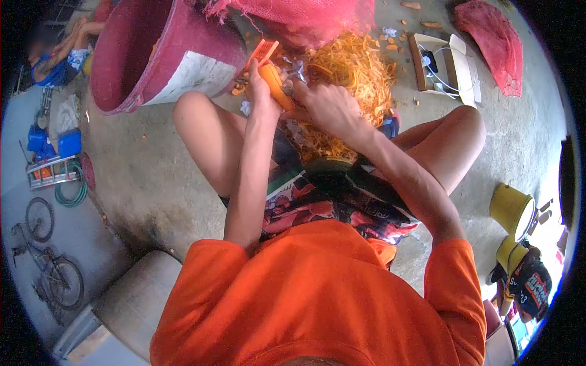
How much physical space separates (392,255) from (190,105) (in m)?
0.558

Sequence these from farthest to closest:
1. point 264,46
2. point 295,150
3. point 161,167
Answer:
point 161,167 > point 295,150 > point 264,46

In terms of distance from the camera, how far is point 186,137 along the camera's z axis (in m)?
0.347

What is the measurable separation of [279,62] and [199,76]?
1.098 feet

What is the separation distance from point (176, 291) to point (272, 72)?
412mm

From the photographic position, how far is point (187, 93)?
332mm

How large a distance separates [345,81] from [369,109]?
0.148m

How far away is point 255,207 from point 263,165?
0.264 ft

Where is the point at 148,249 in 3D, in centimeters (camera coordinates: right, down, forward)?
(-111.3, 53.5, 116.5)

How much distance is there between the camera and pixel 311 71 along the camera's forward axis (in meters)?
0.602

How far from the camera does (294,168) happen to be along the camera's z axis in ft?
2.559

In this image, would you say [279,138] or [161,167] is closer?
[279,138]

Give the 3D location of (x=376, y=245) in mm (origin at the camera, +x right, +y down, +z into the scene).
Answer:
(189, 129, 349)

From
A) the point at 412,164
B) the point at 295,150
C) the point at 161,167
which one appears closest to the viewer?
the point at 412,164

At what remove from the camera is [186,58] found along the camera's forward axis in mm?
345

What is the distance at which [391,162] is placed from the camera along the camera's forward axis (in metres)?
0.280

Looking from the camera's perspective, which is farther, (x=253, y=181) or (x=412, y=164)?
(x=253, y=181)

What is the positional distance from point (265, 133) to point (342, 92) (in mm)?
160

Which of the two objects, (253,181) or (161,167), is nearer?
(253,181)

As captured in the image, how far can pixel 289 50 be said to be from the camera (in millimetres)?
631

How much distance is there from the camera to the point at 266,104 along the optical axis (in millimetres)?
318

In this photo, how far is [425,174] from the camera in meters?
0.258

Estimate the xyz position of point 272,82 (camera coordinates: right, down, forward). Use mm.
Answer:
(-25, -189, 316)
